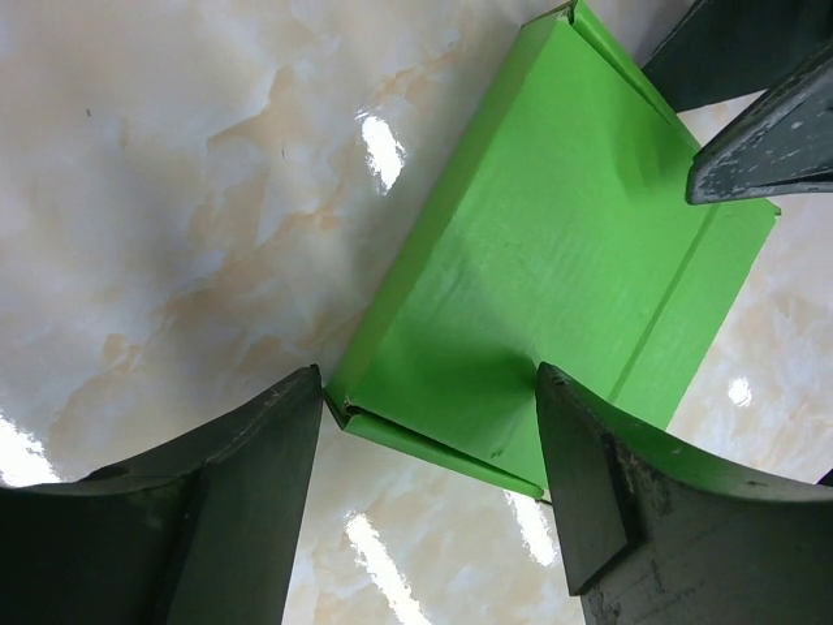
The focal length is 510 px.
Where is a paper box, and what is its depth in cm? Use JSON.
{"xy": [560, 261], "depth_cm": 14.7}
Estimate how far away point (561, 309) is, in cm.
15.0
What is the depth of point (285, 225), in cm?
13.9
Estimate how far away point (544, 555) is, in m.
0.22
